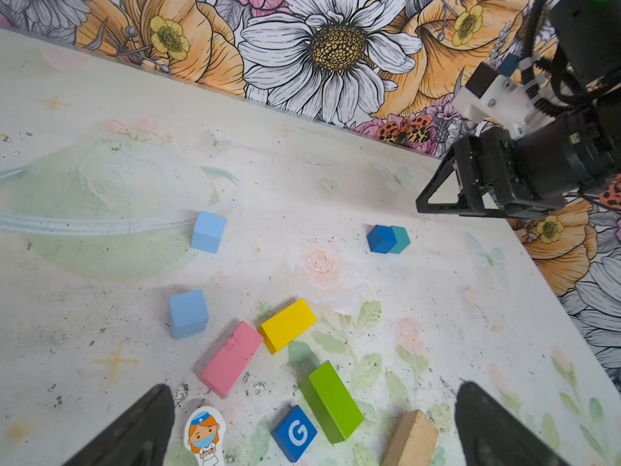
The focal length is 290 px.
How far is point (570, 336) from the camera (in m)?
0.56
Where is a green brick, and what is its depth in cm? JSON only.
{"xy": [332, 401], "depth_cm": 27.6}
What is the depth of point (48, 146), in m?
0.33
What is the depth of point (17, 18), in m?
0.43
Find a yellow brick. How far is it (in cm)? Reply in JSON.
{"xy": [286, 324], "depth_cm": 31.6}
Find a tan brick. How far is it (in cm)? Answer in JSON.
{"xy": [409, 451], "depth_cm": 28.1}
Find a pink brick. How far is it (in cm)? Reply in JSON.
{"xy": [233, 358], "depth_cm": 27.3}
